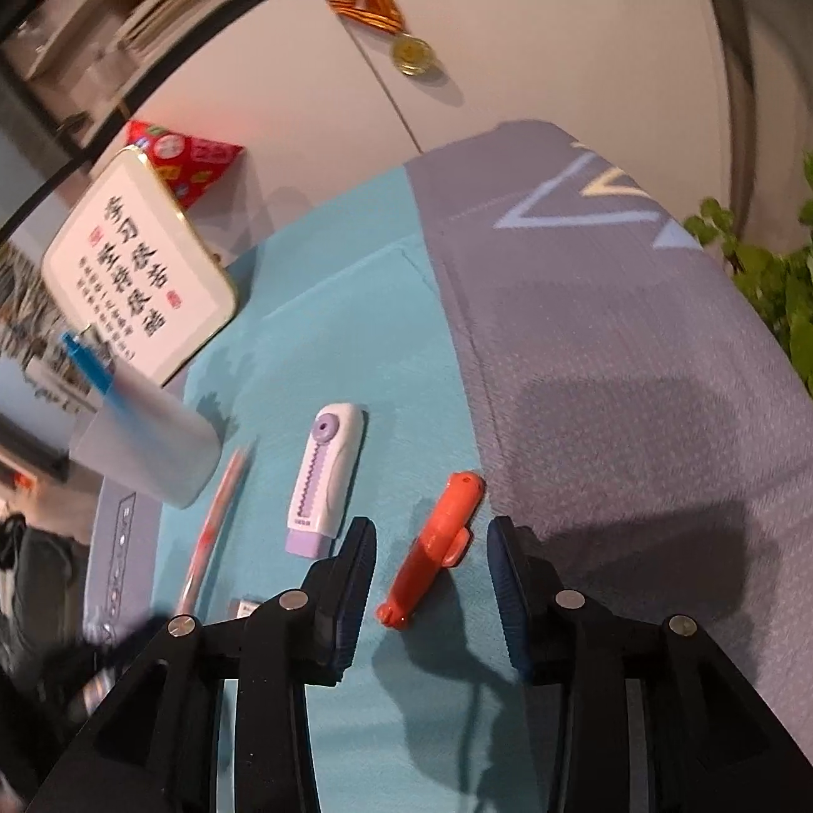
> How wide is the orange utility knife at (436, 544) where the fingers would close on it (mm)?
Best guess: 19 mm.
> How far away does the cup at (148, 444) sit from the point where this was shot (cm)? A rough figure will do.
Around 19 cm.
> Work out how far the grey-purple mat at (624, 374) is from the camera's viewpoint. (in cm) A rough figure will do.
Looks like 15 cm.
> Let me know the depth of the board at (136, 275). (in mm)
Close to 280 mm.
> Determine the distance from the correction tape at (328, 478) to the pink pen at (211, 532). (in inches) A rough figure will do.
roughly 4 in
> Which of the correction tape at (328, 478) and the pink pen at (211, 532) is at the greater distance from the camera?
The pink pen.
